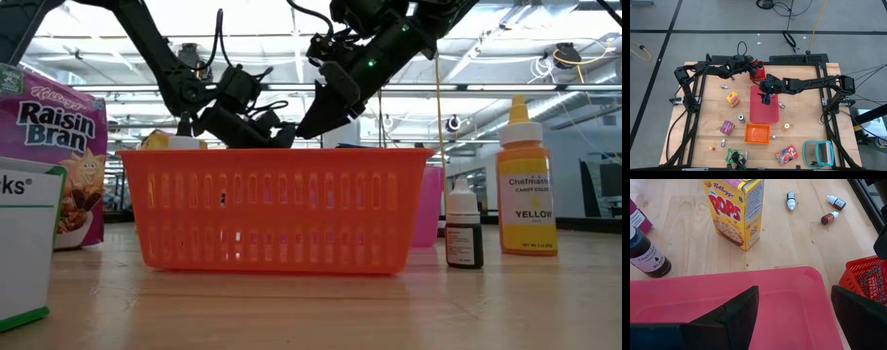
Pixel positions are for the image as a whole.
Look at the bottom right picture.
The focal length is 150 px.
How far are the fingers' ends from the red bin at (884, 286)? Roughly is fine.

150 mm

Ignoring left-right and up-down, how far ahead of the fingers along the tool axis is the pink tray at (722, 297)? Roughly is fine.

103 mm

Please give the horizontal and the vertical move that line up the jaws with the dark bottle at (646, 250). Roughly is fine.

Left 174 mm and up 7 mm

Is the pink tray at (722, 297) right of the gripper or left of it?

Left

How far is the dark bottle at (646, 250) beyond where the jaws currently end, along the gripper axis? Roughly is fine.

85 mm

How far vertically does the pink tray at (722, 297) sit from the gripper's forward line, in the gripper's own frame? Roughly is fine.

Down 71 mm

